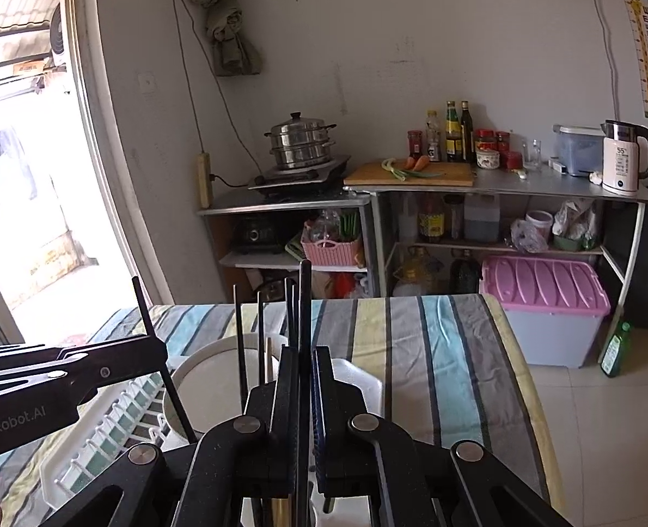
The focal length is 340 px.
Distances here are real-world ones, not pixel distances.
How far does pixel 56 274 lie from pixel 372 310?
3.83 metres

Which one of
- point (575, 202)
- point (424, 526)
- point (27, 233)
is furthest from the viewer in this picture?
point (27, 233)

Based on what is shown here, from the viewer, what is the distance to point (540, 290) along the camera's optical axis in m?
1.07

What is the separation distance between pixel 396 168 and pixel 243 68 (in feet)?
3.02

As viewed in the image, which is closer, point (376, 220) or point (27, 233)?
point (376, 220)

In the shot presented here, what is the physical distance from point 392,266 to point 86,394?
52.95 inches

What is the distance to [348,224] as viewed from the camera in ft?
4.03

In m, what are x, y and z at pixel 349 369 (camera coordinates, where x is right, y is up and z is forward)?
(0.031, -0.126, 0.387)

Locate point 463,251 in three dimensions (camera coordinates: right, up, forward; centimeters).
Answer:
(63.0, 5.7, 142.8)

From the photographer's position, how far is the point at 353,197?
1.11m

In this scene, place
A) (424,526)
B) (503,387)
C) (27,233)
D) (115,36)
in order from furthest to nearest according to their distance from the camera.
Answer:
1. (27,233)
2. (115,36)
3. (503,387)
4. (424,526)

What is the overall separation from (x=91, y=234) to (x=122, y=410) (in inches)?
120.58

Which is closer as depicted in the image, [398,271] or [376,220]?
[376,220]

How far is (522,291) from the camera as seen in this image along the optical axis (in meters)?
1.09

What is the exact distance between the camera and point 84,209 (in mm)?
2547

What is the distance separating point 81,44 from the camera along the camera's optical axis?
78.5 centimetres

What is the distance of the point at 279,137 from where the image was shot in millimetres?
1258

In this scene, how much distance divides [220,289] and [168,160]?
2.115ft

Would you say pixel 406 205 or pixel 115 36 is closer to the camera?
pixel 115 36

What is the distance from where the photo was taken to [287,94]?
146.2 centimetres

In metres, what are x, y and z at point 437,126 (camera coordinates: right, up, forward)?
(0.488, 0.581, 1.286)

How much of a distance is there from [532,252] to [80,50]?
1.93 meters

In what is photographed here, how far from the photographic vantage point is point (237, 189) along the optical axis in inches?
60.04
